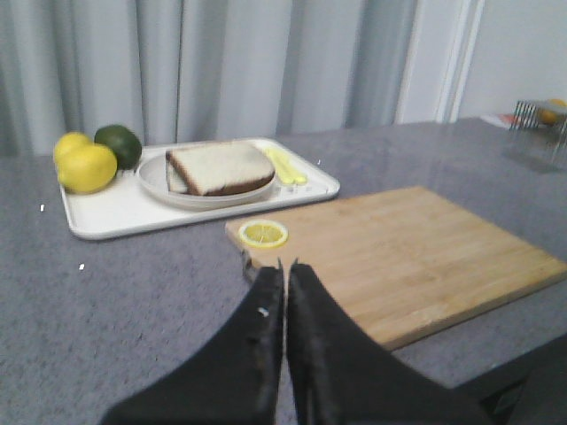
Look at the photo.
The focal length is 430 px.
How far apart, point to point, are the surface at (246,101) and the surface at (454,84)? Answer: 21.8 inches
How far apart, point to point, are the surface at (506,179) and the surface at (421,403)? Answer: 31.9 inches
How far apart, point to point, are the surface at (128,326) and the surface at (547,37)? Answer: 52.6 inches
